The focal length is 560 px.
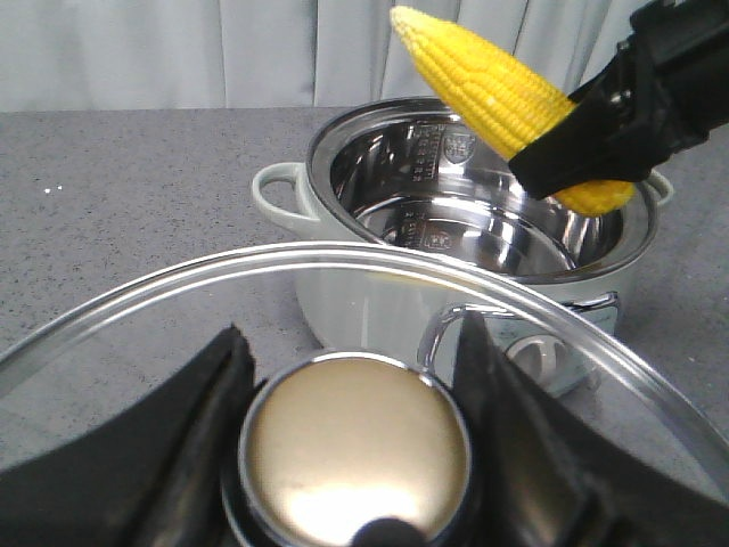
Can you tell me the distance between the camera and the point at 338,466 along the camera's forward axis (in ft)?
0.29

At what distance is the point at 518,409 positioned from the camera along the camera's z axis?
0.290 ft

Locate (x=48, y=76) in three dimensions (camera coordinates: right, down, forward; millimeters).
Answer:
(-364, -197, 647)

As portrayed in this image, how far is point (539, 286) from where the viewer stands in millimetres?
300

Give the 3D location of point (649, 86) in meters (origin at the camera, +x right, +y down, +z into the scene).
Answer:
(0.126, -0.072, 0.250)

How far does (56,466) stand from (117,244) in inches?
18.15

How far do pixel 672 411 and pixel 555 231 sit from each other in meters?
0.31

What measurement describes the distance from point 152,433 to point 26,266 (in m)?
0.46

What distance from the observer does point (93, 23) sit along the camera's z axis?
0.62 meters

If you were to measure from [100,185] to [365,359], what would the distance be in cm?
53.5

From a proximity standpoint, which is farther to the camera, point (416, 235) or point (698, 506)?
point (416, 235)

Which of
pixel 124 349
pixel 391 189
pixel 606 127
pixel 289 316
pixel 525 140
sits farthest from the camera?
pixel 391 189

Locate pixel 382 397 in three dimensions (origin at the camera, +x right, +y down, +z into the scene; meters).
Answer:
(0.003, 0.026, 0.099)

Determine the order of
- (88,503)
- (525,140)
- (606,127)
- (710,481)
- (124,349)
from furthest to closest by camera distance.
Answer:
(124,349) > (525,140) > (606,127) > (710,481) > (88,503)

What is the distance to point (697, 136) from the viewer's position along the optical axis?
0.898 feet

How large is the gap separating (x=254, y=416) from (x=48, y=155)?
60.7 cm

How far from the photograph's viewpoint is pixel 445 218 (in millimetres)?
488

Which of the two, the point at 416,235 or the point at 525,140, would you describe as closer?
the point at 525,140

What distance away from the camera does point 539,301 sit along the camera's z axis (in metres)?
0.19

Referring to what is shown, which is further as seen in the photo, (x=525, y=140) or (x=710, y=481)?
(x=525, y=140)

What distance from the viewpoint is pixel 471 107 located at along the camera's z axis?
33.0 cm

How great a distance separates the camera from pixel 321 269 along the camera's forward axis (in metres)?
0.20

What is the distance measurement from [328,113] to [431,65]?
0.42m
